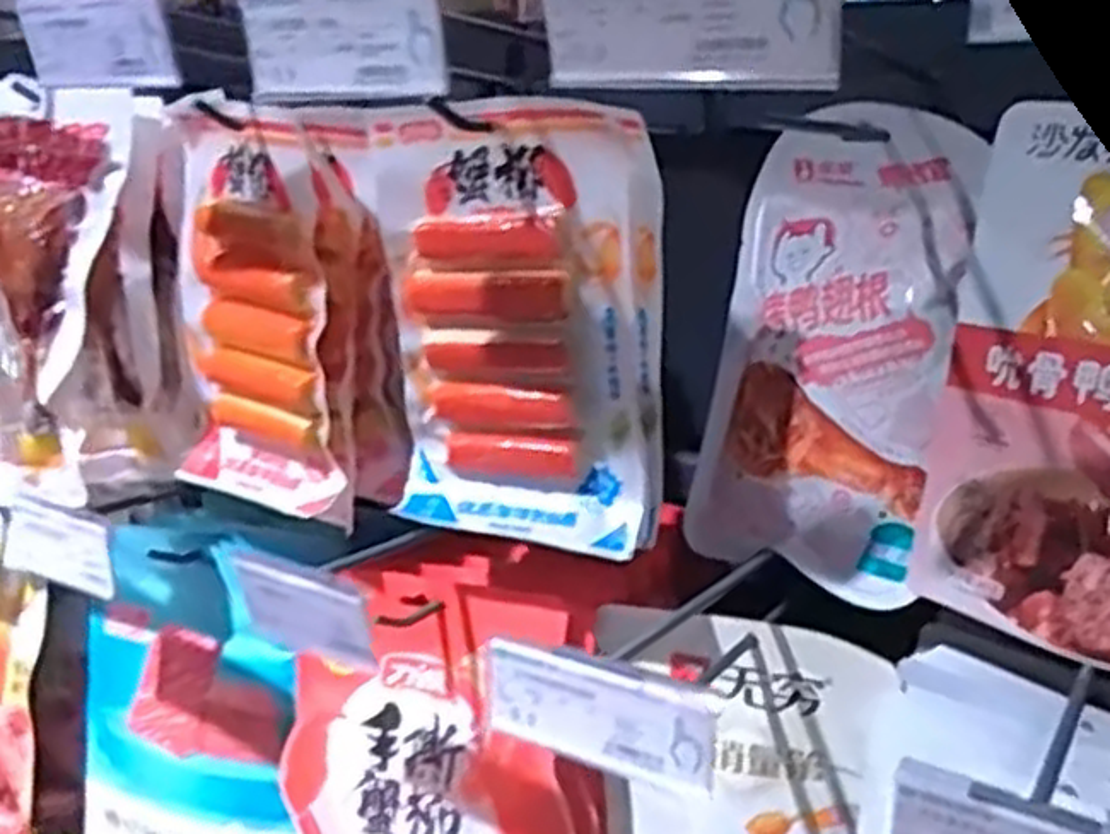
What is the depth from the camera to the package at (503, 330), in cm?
55.8
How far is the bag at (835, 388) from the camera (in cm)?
58.5
